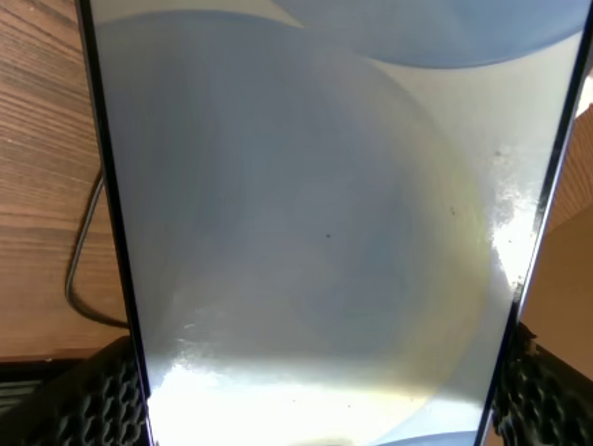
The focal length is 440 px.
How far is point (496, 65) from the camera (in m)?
0.063
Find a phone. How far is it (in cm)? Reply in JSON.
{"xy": [335, 96], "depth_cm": 6.5}
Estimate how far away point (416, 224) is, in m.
0.075
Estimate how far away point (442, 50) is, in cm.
6.2
